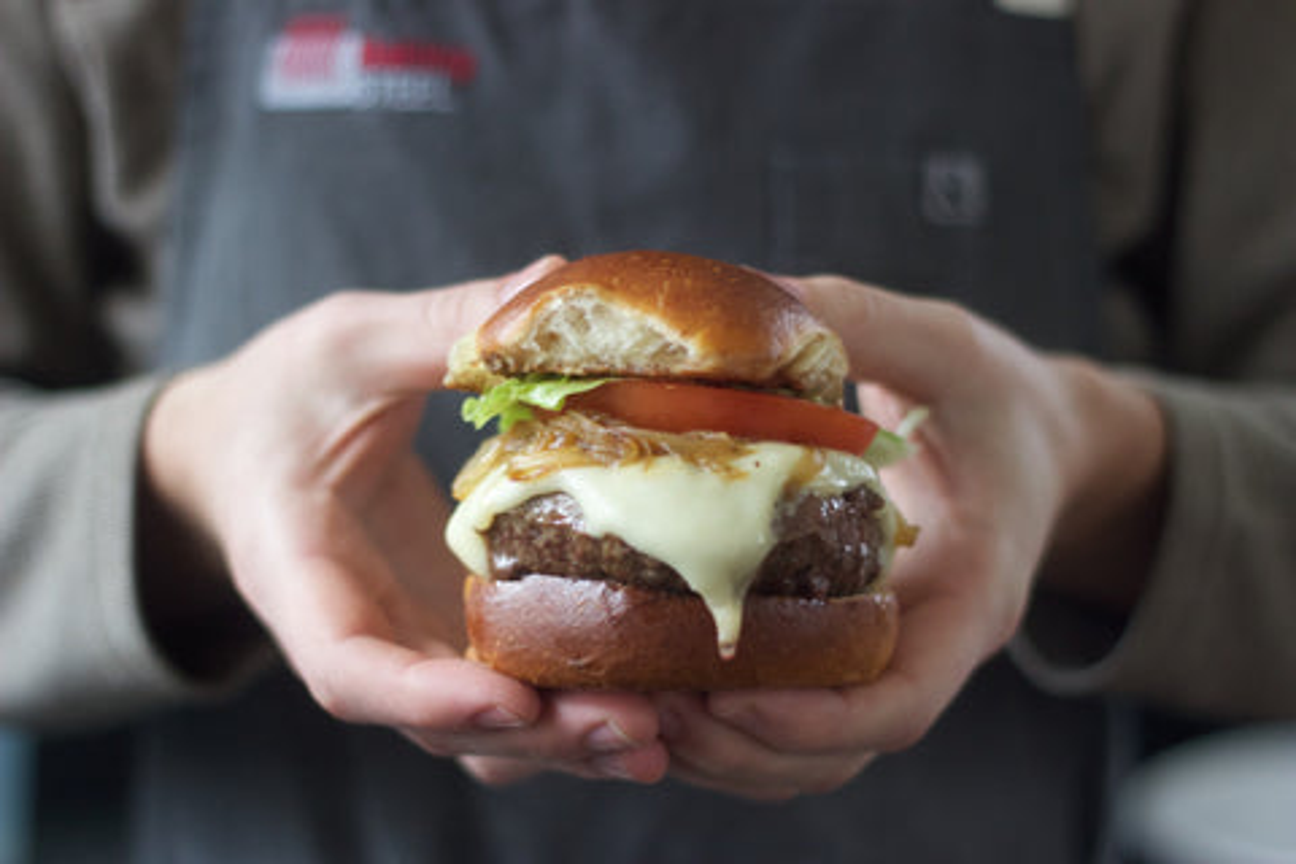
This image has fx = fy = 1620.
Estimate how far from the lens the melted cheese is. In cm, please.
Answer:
About 34.7cm from the camera.
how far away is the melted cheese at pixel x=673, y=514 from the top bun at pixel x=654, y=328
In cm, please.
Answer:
It comes to 4.0cm.
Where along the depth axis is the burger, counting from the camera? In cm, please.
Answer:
Around 34.8cm.
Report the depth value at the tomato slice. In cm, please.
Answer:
I'd estimate 35.4cm.
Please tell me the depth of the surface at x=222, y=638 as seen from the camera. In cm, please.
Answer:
Its depth is about 48.8cm.
